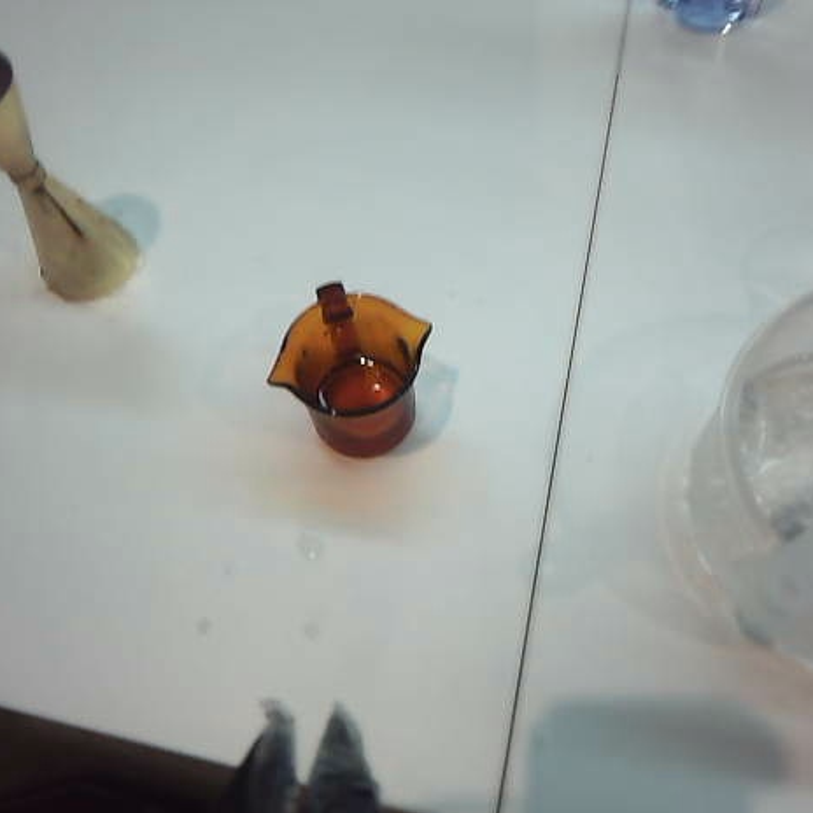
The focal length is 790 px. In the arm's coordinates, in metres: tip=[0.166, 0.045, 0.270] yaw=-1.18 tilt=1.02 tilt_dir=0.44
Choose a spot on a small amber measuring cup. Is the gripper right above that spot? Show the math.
Small amber measuring cup: pixel (351, 379)
Spot straight below the gripper: (408, 793)
Error right in the picture ≈ -0.029 m
Error up in the picture ≈ 0.180 m
Picture right, in the arm's axes = (cos(yaw), sin(yaw)) = (cos(-1.18), sin(-1.18)) = (0.381, -0.925)
Picture up, in the arm's axes = (-sin(yaw), cos(yaw)) = (0.925, 0.381)
Move = error right × picture right + error up × picture up = -0.029 × (0.381, -0.925) + 0.180 × (0.925, 0.381) = (0.155, 0.095) m
Target = tip + move = (0.166, 0.045) + (0.155, 0.095) = (0.321, 0.140) m
Length of the move = √(0.155² + 0.095²) = 0.182 m
Lined up (within 0.02 m)? 0.182 ≥ 0.02, so no
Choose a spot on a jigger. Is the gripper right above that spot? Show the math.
Jigger: pixel (25, 184)
Spot straight below the gripper: (408, 793)
Error right in the picture ≈ -0.175 m
Error up in the picture ≈ 0.247 m
Picture right, in the arm's axes = (cos(yaw), sin(yaw)) = (cos(-1.18), sin(-1.18)) = (0.381, -0.925)
Picture up, in the arm's axes = (-sin(yaw), cos(yaw)) = (0.925, 0.381)
Move = error right × picture right + error up × picture up = -0.175 × (0.381, -0.925) + 0.247 × (0.925, 0.381) = (0.162, 0.256) m
Target = tip + move = (0.166, 0.045) + (0.162, 0.256) = (0.328, 0.301) m
Length of the move = √(0.162² + 0.256²) = 0.303 m
Lined up (within 0.02 m)? 0.303 ≥ 0.02, so no
